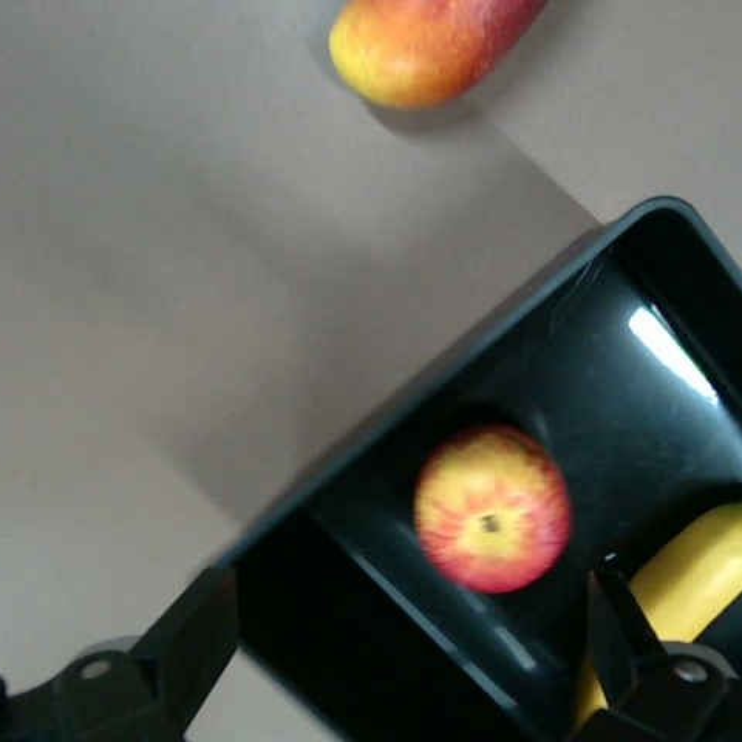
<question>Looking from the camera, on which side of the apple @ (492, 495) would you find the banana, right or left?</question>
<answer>right</answer>
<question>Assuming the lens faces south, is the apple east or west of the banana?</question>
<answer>east</answer>
